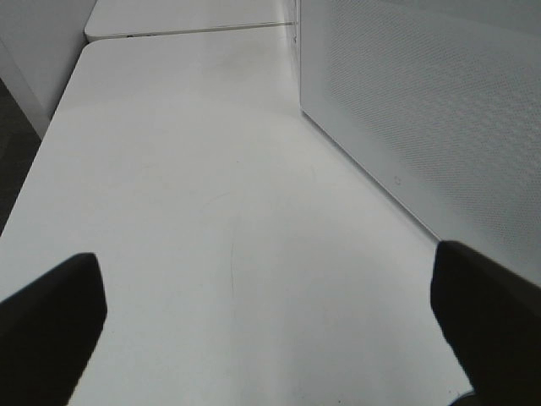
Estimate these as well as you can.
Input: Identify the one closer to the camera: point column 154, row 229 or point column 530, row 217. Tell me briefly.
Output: Point column 530, row 217.
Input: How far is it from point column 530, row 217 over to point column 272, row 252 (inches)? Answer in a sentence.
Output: The distance is about 8.6 inches.
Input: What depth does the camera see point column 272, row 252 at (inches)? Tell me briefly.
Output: Depth: 16.2 inches.
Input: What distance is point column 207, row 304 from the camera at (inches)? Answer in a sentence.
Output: The depth is 15.0 inches.
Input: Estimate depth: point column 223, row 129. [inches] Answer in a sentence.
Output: Its depth is about 21.1 inches.
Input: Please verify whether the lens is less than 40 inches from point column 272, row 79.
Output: yes
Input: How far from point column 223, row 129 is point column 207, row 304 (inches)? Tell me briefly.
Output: Estimated: 9.3 inches.
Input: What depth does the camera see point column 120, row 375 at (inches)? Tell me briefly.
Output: About 13.6 inches from the camera.
